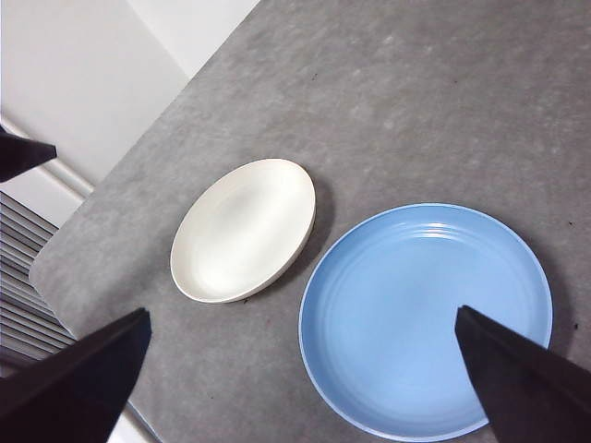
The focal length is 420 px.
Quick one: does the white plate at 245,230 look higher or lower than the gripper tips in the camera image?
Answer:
The white plate at 245,230 is higher in the camera image.
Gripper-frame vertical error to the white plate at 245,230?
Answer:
The TCP, moving up or down in the end effector's frame to center on the white plate at 245,230, needs to go 12.3 cm down.
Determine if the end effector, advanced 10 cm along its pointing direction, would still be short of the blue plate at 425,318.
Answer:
Yes.
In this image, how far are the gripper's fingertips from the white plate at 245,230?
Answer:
The fingertips are 39.2 cm from the white plate at 245,230.
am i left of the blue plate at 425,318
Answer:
Yes.
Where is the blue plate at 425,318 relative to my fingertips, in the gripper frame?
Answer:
The TCP reaches the blue plate at 425,318 after a tool-frame translation of 9.9 cm right, 12.7 cm down and 18.4 cm forward.
